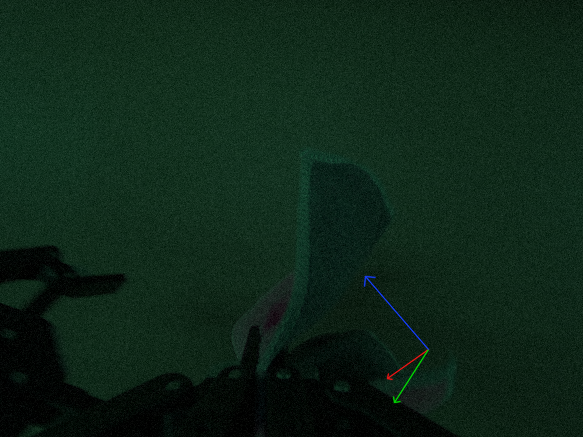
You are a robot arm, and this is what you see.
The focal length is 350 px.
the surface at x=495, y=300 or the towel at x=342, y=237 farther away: the surface at x=495, y=300
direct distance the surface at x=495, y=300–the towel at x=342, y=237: 0.372 meters
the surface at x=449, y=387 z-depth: 0.159 meters
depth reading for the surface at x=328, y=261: 0.146 meters
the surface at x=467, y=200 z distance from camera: 0.438 meters
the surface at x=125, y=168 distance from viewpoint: 0.529 meters
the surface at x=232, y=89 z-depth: 0.499 meters
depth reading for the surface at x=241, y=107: 0.496 meters
